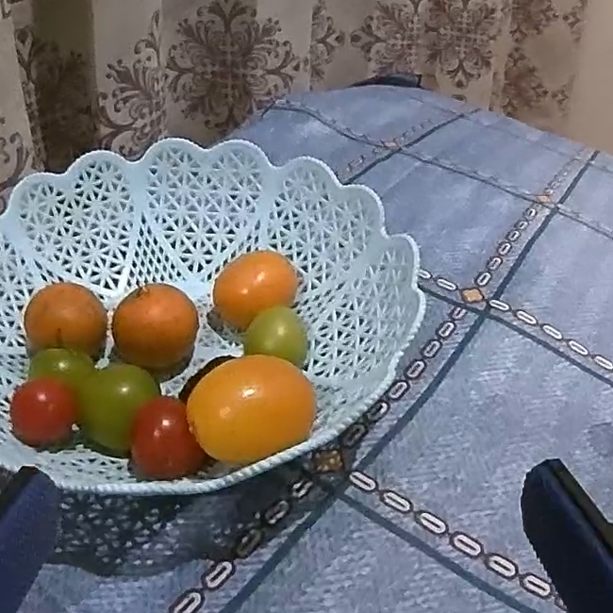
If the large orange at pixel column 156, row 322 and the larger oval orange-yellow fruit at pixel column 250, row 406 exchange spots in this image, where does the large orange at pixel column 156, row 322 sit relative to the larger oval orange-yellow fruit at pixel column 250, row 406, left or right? Right.
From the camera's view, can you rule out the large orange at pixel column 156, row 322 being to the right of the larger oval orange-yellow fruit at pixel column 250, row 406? Yes.
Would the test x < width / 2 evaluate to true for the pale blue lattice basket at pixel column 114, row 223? Yes.
